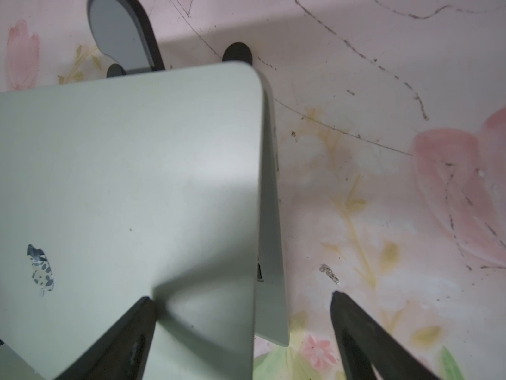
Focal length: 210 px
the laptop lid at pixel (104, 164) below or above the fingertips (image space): above
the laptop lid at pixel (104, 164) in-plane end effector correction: left 6.9 cm; up 4.9 cm
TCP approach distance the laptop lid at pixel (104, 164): 3.6 cm
